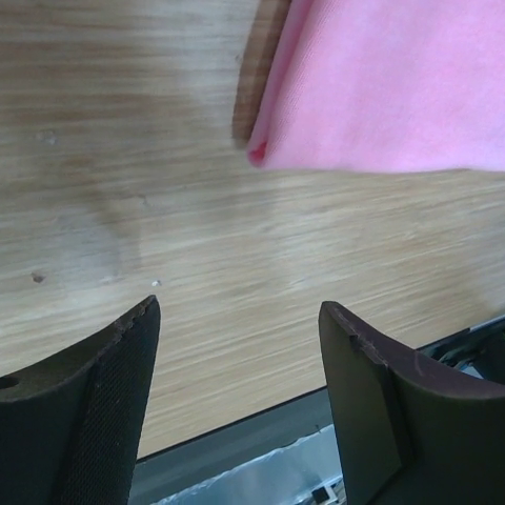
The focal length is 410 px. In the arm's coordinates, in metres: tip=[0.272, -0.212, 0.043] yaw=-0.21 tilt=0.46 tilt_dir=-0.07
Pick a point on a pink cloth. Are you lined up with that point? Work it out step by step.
Pink cloth: pixel (382, 84)
Going straight down, the gripper lands at: (206, 246)
Gap right in the image ~ 0.061 m
Gap up in the image ~ 0.062 m
Image right, in the arm's axes = (cos(yaw), sin(yaw)) = (cos(-0.21), sin(-0.21)) = (0.978, -0.208)
Image up, in the arm's axes = (-sin(yaw), cos(yaw)) = (0.208, 0.978)
Move = gap right * image right + gap up * image up = 0.061 * (0.978, -0.208) + 0.062 * (0.208, 0.978) = (0.073, 0.048) m
Goal = tip + move = (0.272, -0.212) + (0.073, 0.048) = (0.345, -0.164) m
Distance to move = sqrt(0.073**2 + 0.048**2) = 0.087 m
Lined up (within 0.02 m)? 0.087 >= 0.02, so no
